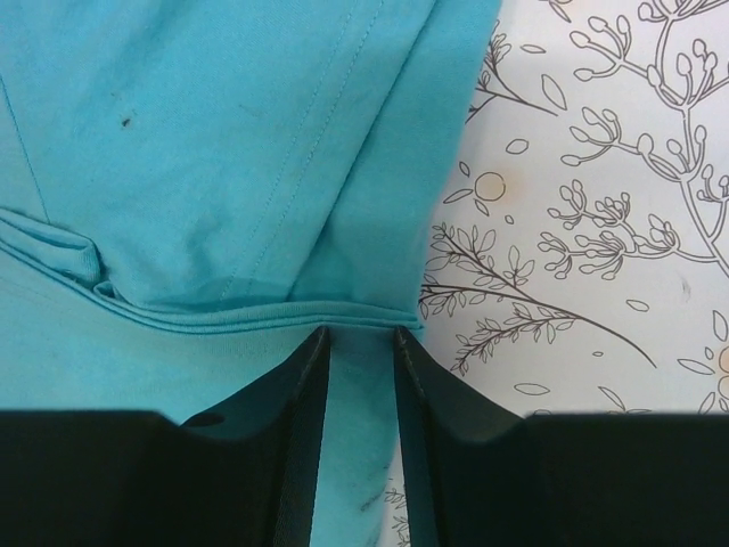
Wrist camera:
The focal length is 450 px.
**distance from camera to the spot at pixel (224, 52)? Use cm.**
13.2 centimetres

**distance from camera to the spot at pixel (605, 478)? Use cm.**
3.1 centimetres

**distance from camera to the spot at pixel (590, 268)? Use cm.**
13.7 centimetres

**distance from camera to the spot at pixel (91, 263)? Use cm.**
15.0 centimetres

**distance from camera to the spot at pixel (337, 416)? Use cm.**
15.9 centimetres

**distance from camera to the spot at pixel (252, 410)? Use cm.**
7.9 centimetres

**How far is the spot at pixel (252, 410) from the spot at pixel (91, 263)? Use cm.**
10.5 centimetres

**How far is the spot at pixel (224, 52) to the spot at pixel (337, 416)? Use cm.**
12.3 centimetres

